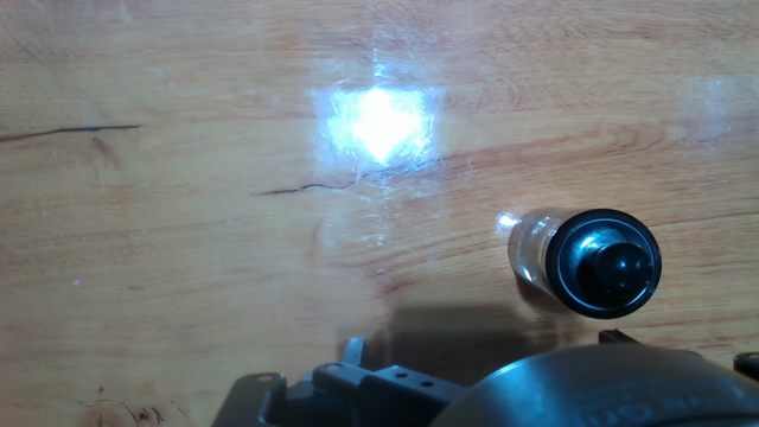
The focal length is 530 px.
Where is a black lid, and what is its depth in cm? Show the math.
Position in the image: (601, 253)
Edges: (578, 312), (627, 215)
Apparent size = sqrt((627 - 578)**2 + (312 - 215)**2) = 109 px
Physical size ~ 6.3 cm
Distance from the camera = focal length * physical size / apparent size = 530 * 6.3 / 109 = 30.6 cm
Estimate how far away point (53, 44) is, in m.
0.425
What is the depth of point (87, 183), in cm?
42.7
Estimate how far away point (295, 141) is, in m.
0.426
